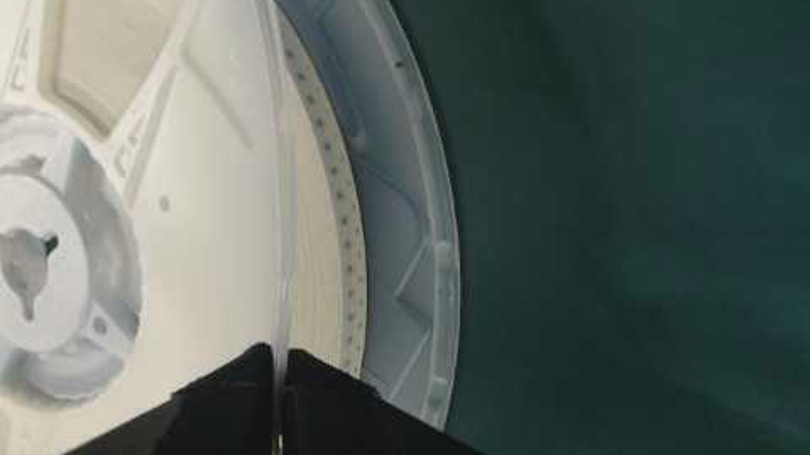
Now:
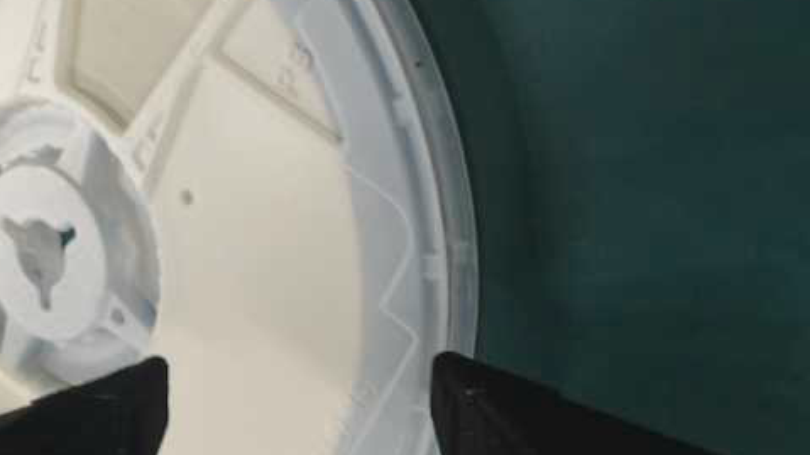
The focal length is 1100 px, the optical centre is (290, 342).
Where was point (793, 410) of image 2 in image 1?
out of view
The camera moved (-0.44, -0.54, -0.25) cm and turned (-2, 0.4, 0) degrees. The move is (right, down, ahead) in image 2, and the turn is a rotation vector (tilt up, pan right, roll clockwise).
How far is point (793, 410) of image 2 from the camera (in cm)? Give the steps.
Match in image 1: out of view, so can't triangulate
Depth ≈ 15.0 cm
